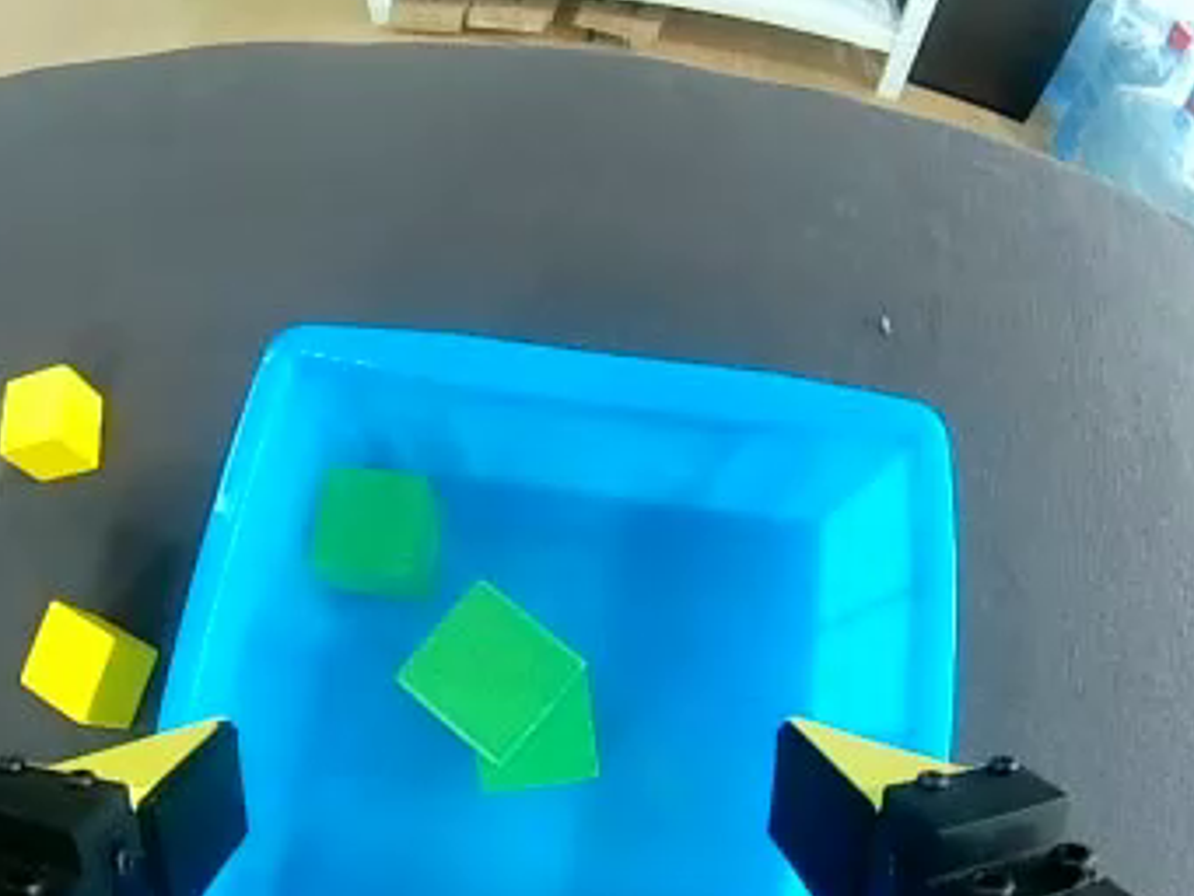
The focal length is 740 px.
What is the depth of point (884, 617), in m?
0.165
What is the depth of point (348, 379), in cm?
17.8
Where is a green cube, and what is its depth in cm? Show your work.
Location: (376, 547)
Opposite edges: (369, 594), (382, 469)
Apparent span = √((382 − 369)² + (594 − 469)²) = 126 px
Actual span ≈ 3.7 cm
Depth = focal length × actual span / apparent span = 740 × 3.7 / 126 = 21.7 cm
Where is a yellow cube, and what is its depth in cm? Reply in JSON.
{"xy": [85, 663], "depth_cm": 18.9}
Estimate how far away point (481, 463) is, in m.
0.213
